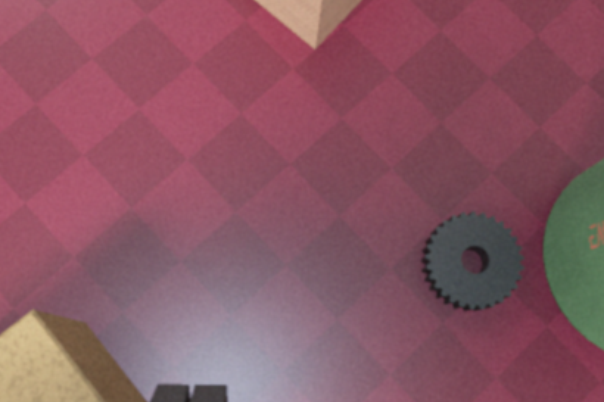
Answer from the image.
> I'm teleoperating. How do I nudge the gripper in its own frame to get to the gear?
right by 8.3 cm, up by 1.3 cm and forward by 5.3 cm
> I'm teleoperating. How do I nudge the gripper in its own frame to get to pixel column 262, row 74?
right by 1.2 cm, up by 5.9 cm and forward by 9.2 cm
